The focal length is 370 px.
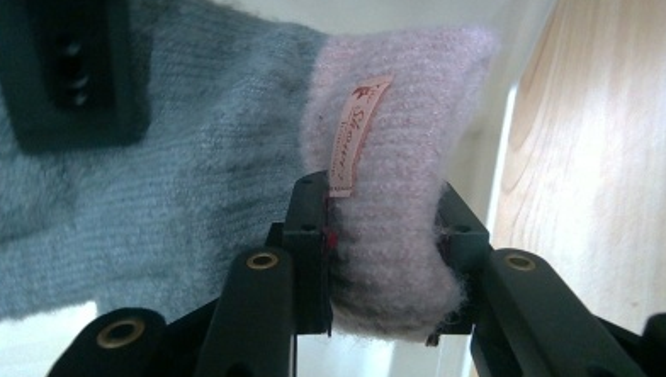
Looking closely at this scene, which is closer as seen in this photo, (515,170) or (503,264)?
(503,264)

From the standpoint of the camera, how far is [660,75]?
216 mm

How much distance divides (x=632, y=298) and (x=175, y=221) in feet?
0.770

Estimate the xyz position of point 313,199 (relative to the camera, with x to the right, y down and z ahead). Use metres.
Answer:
(-0.005, 0.003, 0.093)

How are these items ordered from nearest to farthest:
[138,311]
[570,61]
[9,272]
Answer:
[138,311], [9,272], [570,61]

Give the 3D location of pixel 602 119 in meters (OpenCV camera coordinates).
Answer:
(0.162, -0.041, 0.220)

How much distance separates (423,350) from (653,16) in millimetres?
246

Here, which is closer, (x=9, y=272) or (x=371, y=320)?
(x=371, y=320)

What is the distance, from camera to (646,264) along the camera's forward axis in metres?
0.200

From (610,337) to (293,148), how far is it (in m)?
0.118

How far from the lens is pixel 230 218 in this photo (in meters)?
0.132

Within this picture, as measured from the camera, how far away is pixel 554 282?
6.6 cm

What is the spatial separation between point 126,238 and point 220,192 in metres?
0.035

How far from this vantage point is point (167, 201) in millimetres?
127

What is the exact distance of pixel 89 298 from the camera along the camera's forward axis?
5.22 inches

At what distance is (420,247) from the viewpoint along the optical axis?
0.274ft

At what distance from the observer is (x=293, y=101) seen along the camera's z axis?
6.26 inches

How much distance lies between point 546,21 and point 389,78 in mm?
196

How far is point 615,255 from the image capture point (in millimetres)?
204

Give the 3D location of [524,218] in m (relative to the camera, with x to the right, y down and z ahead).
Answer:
(0.115, 0.018, 0.220)

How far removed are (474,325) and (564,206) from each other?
173mm

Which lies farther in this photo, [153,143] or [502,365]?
[153,143]

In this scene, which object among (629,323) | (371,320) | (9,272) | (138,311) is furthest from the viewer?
(629,323)
